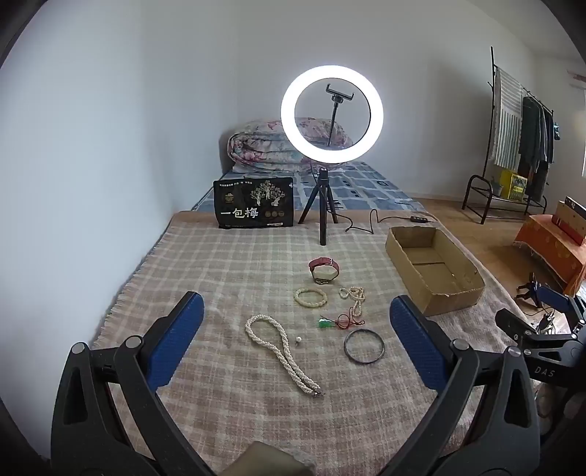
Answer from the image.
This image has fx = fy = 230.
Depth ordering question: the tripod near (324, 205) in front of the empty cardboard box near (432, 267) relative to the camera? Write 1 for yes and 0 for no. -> 0
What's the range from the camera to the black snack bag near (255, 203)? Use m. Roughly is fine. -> about 0.63 meters
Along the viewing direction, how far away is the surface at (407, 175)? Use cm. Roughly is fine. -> about 180 centimeters
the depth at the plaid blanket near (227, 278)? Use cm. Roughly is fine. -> about 45 centimeters
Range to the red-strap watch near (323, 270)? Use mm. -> about 474 millimeters
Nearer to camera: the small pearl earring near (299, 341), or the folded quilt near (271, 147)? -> the small pearl earring
